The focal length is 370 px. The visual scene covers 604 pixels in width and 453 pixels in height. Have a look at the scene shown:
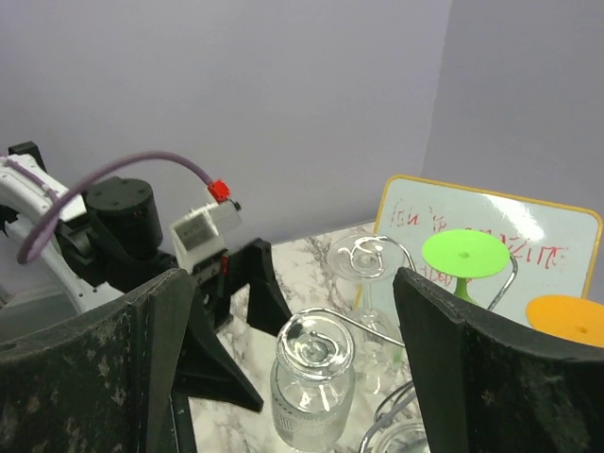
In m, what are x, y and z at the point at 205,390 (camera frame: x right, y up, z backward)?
(-0.085, -0.137, -0.313)

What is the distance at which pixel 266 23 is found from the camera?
2.220 feet

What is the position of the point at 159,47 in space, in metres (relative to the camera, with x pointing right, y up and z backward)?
(-0.250, 0.312, -0.629)

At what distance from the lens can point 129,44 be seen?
2.000 feet

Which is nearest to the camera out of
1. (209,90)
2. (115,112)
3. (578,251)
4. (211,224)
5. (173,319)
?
(173,319)

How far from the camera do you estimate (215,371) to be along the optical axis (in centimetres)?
30.2

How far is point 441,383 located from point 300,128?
77.0 centimetres

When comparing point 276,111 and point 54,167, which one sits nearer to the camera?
point 54,167

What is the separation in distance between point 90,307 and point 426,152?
2.823ft

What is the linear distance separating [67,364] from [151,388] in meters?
0.043

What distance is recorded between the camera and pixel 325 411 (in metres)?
0.263

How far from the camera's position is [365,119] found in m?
0.875

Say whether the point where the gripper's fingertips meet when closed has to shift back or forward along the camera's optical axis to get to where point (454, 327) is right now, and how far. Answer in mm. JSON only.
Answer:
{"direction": "back", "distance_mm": 63}

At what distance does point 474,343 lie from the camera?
7.7cm

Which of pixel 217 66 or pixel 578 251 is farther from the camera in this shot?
pixel 217 66

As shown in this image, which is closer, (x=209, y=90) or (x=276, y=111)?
(x=209, y=90)

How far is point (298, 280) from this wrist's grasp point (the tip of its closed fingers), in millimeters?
658

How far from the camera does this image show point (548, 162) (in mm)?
694

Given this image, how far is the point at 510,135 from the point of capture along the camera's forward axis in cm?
75.7

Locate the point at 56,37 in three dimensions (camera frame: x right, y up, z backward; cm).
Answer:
(-38.6, 29.8, -56.7)

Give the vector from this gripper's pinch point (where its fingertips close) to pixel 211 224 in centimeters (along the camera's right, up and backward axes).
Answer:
(-7.1, 2.4, -15.5)

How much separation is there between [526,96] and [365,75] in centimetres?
32.3

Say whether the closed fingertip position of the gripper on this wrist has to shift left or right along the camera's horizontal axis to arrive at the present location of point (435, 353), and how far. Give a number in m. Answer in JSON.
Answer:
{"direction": "right", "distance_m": 0.041}

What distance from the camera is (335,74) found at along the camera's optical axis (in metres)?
0.783

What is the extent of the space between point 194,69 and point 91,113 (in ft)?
0.647

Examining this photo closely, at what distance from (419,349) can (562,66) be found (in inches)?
28.71

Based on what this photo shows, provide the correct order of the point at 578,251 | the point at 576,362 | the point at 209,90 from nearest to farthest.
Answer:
1. the point at 576,362
2. the point at 578,251
3. the point at 209,90
